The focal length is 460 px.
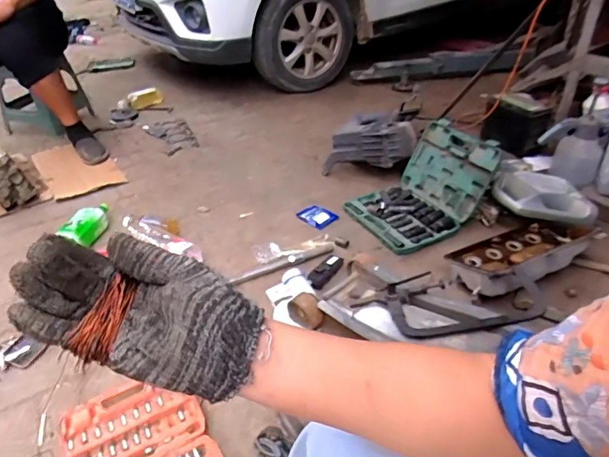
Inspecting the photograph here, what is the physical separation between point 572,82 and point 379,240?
0.859 meters

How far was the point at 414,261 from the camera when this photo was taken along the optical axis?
4.314 ft

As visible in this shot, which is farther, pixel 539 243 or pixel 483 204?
pixel 483 204

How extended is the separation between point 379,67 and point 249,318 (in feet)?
8.226

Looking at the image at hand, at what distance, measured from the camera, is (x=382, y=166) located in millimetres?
1682

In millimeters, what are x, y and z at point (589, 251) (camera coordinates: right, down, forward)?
(851, 68, 1338)

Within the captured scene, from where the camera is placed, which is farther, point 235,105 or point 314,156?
point 235,105

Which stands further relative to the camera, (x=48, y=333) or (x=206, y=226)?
(x=206, y=226)

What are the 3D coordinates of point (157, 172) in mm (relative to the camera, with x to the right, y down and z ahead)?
(-563, -217, 1767)

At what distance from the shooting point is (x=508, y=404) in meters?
0.334

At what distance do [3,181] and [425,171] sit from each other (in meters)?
1.397

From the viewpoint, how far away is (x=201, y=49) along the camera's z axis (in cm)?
217.1

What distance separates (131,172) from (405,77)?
158.2 centimetres

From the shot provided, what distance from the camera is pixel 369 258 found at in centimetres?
121.2

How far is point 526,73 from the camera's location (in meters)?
2.402

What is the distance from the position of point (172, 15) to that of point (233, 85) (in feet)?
1.668

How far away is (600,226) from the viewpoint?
4.548 feet

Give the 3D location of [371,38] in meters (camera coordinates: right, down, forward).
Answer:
(0.389, -1.102, 2.608)

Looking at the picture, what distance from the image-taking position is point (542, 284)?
1193 millimetres

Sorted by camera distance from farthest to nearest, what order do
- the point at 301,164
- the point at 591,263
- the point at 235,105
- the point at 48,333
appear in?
1. the point at 235,105
2. the point at 301,164
3. the point at 591,263
4. the point at 48,333

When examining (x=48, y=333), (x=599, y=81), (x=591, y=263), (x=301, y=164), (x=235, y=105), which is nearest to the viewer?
(x=48, y=333)

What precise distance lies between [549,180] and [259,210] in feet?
3.122

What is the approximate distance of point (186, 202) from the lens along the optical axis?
1589 millimetres
